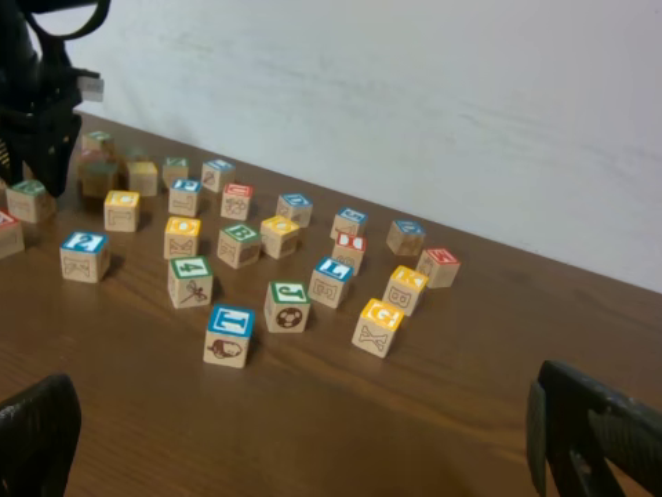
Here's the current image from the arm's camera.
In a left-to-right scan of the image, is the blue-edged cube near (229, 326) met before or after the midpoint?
before
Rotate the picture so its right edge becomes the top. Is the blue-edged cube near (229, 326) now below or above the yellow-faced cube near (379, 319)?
below
